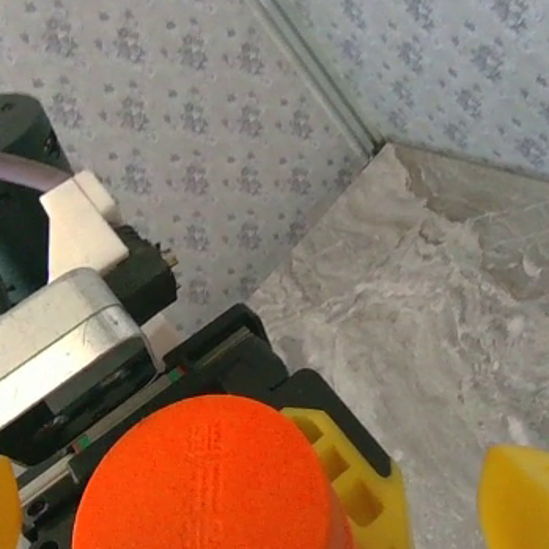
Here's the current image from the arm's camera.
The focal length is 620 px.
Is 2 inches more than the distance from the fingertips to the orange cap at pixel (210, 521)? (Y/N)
Y

